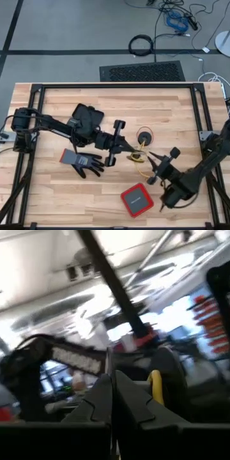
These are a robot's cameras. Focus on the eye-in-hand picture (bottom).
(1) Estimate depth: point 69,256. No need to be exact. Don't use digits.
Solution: Three hundred forty centimetres.
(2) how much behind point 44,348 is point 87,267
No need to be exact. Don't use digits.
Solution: Three hundred forty-seven centimetres.
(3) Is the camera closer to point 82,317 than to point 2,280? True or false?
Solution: False.
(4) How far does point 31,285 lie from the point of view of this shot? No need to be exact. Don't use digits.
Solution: Three hundred fifty-five centimetres.
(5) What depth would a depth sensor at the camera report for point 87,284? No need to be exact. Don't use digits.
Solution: Four hundred twenty-eight centimetres.
